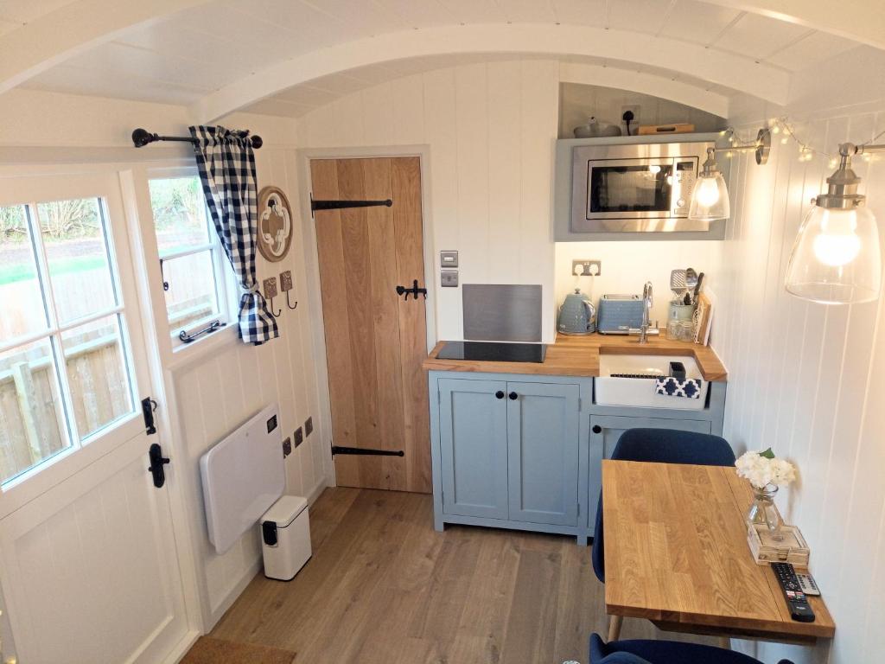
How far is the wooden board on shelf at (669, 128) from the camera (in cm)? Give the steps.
Edges: (636, 130), (694, 127)
Actual size ≈ 27.7 cm
Apparent size = sqrt((694 - 636)^2 + (130 - 127)^2) = 58 px
Focal length ≈ 670 px
Depth = focal length * actual size / apparent size = 670 * 27.7 / 58 = 320.0 cm
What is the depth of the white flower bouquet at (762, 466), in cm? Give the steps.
Edges: (736, 469), (796, 467)
Actual size ≈ 17.4 cm
Apparent size = sqrt((796 - 736)^2 + (469 - 467)^2) = 60 px
Depth = focal length * actual size / apparent size = 670 * 17.4 / 60 = 194.3 cm
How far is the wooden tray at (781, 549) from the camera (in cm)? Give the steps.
Edges: (749, 547), (809, 547)
Actual size ≈ 16.7 cm
Apparent size = 809 - 749 = 60 px
Depth = focal length * actual size / apparent size = 670 * 16.7 / 60 = 186.5 cm
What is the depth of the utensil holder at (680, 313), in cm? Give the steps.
Edges: (668, 312), (693, 312)
Actual size ≈ 13.3 cm
Apparent size = 693 - 668 = 25 px
Depth = focal length * actual size / apparent size = 670 * 13.3 / 25 = 356.4 cm
